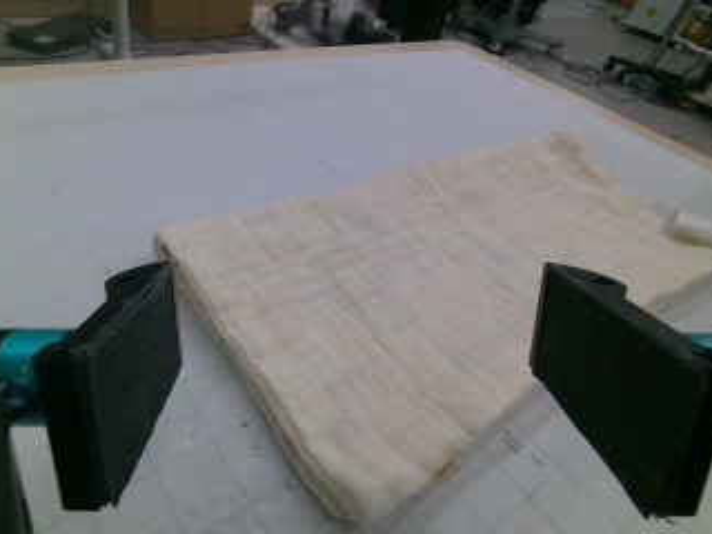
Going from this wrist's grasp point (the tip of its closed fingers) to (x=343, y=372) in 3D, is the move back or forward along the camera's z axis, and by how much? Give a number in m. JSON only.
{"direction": "forward", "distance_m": 0.069}

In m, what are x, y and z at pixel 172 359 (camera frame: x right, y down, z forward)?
(-0.036, 0.018, 0.091)

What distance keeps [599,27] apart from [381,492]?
211.37 inches

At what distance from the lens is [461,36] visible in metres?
3.31

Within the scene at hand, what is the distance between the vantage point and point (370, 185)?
0.26 metres

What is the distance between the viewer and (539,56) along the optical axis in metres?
3.29

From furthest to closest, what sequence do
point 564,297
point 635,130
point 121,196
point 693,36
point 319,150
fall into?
point 693,36, point 635,130, point 319,150, point 121,196, point 564,297

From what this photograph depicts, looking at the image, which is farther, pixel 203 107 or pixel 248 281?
pixel 203 107

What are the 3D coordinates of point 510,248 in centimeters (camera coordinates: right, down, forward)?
(8.3, -1.0, 27.0)

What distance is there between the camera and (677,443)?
6.6 centimetres

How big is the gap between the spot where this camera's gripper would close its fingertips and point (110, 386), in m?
0.06

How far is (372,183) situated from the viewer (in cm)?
26.5

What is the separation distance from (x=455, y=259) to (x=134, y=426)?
19.9cm

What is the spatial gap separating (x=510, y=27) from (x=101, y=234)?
379.6cm

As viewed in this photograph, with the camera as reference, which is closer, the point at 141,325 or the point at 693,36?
the point at 141,325

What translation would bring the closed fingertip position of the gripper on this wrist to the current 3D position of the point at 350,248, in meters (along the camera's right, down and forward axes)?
(-0.003, -0.015, 0.118)

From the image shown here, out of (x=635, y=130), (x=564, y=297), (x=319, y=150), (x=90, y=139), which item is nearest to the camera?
(x=564, y=297)

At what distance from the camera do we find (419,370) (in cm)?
19.2

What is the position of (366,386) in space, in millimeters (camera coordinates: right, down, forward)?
(3, 44, 180)

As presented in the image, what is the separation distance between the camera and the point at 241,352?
17.0 cm

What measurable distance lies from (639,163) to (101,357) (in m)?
0.45

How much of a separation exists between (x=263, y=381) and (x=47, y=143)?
0.631ft

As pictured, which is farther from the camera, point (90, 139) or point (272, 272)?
point (90, 139)

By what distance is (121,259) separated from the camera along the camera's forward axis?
0.20 meters

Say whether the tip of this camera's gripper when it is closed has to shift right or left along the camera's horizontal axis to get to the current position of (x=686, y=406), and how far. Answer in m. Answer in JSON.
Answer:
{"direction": "right", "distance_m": 0.042}

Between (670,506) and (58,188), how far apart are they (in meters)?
0.25

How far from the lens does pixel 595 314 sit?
3.33 inches
